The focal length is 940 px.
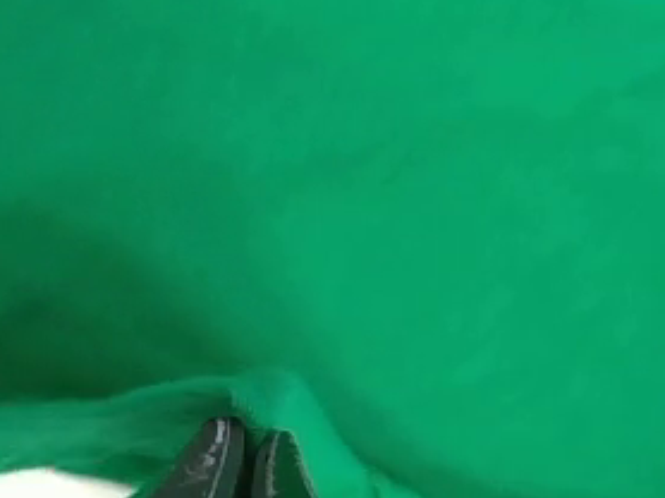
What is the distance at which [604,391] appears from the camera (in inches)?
14.99

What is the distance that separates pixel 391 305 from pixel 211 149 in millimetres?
86

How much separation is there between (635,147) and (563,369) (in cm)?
8.7

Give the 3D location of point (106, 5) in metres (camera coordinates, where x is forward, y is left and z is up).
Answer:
(0.259, 0.062, 0.065)

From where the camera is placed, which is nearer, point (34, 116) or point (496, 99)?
point (34, 116)

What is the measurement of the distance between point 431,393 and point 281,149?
0.110 meters

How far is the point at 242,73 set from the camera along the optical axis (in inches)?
11.02

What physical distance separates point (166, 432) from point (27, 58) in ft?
0.384

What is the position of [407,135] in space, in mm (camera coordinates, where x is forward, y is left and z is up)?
(310, -24, 36)

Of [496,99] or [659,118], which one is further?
[659,118]

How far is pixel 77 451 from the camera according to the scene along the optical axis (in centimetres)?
28.5

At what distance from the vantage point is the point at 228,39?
0.904 ft

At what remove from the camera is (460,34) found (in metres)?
0.307

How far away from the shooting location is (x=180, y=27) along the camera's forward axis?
0.269m

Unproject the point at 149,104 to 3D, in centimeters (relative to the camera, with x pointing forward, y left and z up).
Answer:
(27.1, 5.3, 4.1)

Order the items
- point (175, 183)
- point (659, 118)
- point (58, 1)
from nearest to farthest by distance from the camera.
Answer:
point (58, 1) → point (175, 183) → point (659, 118)

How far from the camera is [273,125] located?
289 mm

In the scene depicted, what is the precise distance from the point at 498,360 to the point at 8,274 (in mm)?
180

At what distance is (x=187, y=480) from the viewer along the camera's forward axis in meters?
0.113

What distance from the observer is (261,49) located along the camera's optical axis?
281 mm

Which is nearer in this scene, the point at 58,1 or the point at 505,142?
the point at 58,1

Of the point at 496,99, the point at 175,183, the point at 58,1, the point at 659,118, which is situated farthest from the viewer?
the point at 659,118

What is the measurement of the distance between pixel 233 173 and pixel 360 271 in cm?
5.7
